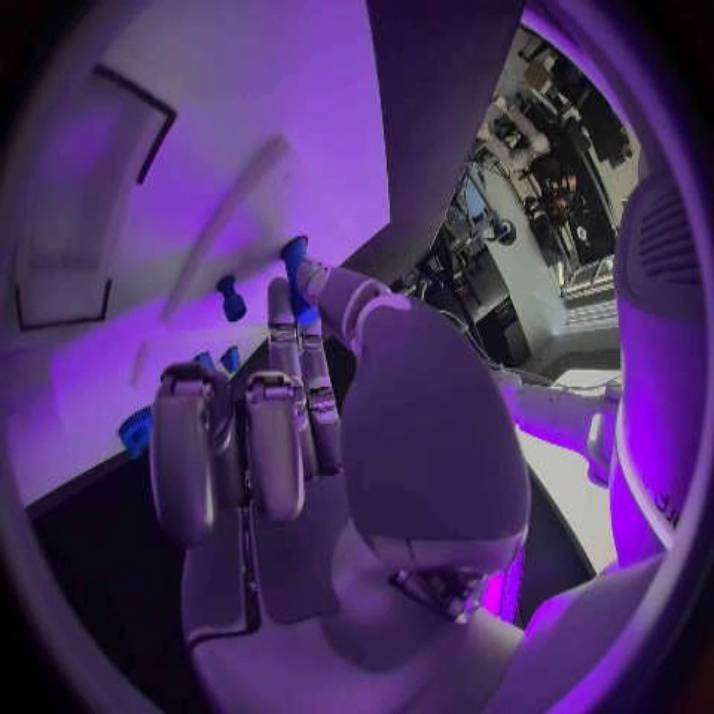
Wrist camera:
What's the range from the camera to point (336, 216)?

Roughly 138 mm.

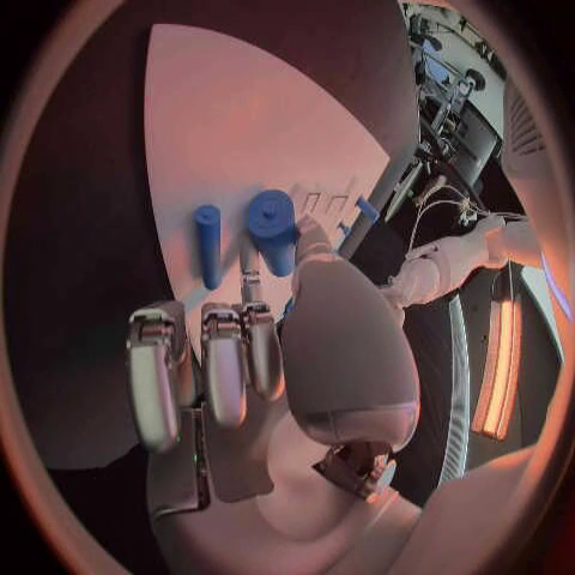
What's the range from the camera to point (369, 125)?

Roughly 139 mm.

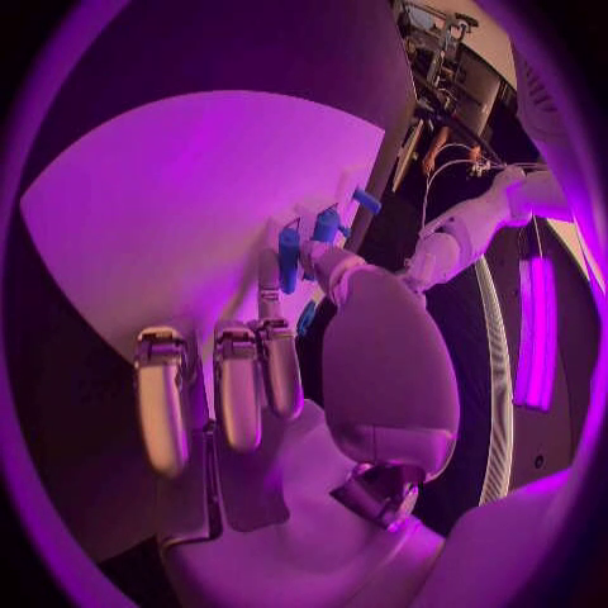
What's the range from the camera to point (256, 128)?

Roughly 69 mm.

